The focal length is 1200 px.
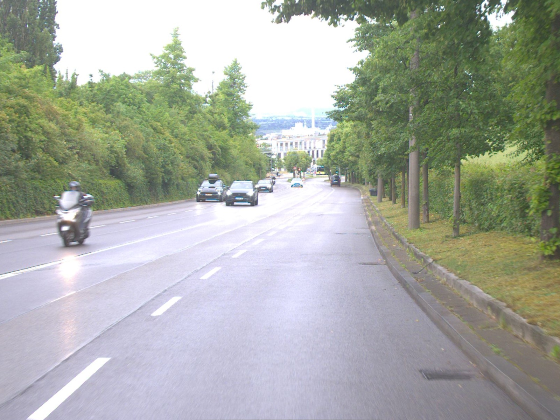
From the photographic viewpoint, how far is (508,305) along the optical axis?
12534 millimetres

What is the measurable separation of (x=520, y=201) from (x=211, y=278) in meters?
5.91

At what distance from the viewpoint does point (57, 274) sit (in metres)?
20.4

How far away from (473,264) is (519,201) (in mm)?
4753

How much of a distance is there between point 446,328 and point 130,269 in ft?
31.6

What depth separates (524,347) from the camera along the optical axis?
34.8 ft

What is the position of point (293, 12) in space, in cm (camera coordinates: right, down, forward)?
(18, -266, 1623)

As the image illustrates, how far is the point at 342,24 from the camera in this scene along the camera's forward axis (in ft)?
56.5

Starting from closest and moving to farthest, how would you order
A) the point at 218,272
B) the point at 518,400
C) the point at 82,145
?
the point at 518,400 → the point at 218,272 → the point at 82,145

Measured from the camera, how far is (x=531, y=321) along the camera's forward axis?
11031 mm

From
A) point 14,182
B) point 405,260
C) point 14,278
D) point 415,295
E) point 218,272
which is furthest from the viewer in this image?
point 14,182

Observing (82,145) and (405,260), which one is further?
(82,145)

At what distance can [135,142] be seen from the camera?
2743 inches

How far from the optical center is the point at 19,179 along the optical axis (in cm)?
4563

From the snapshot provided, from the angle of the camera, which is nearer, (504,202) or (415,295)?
(415,295)

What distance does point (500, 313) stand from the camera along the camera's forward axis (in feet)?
41.4

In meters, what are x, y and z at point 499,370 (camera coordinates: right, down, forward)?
(1.75, 1.26, 9.53)

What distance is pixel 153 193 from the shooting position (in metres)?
73.4

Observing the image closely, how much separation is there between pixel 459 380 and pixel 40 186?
132 ft

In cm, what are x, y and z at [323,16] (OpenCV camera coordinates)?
(62, -271, 1692)

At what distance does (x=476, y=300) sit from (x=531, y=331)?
3598 mm

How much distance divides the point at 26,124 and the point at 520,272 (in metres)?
36.8

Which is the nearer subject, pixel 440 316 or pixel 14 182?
pixel 440 316
